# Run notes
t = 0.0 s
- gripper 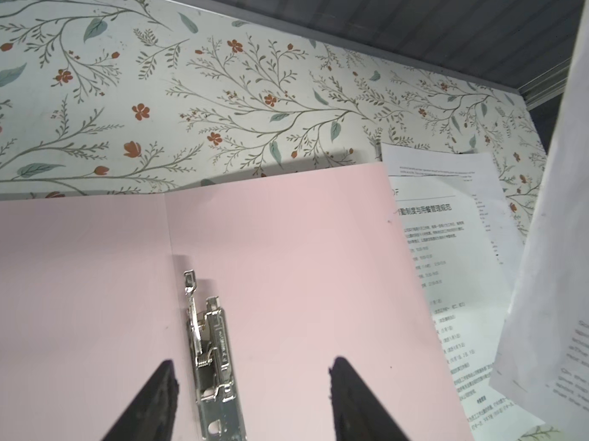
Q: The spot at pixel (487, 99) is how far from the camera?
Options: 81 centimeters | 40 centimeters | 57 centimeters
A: 57 centimeters
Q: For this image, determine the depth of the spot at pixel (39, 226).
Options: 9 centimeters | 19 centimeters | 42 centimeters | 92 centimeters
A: 19 centimeters
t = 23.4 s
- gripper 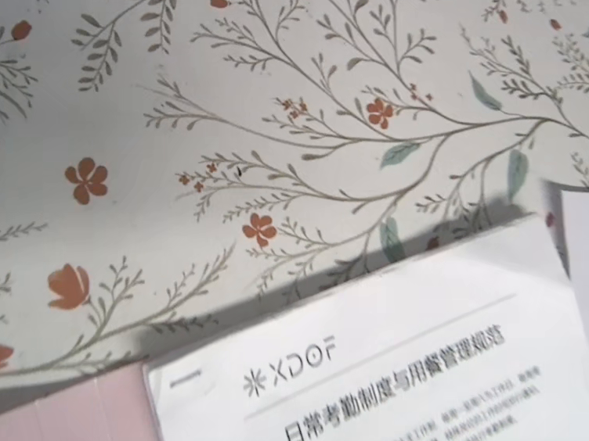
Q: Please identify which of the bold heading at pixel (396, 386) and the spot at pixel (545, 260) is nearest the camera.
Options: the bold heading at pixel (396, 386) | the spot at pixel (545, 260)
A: the bold heading at pixel (396, 386)
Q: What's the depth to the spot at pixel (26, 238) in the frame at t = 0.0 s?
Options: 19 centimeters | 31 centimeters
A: 19 centimeters
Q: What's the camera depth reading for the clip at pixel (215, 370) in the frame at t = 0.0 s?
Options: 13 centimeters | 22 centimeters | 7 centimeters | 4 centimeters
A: 22 centimeters
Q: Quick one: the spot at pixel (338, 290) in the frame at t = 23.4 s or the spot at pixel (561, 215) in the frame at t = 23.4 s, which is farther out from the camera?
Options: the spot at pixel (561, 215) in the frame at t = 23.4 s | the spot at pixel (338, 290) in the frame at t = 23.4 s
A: the spot at pixel (561, 215) in the frame at t = 23.4 s
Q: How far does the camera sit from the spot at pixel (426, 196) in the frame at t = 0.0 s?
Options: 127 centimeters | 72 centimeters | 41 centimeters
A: 41 centimeters
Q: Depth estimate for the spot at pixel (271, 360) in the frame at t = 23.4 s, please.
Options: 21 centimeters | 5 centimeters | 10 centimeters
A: 21 centimeters
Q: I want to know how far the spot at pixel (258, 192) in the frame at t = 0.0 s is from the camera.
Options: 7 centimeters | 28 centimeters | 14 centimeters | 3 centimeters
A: 28 centimeters
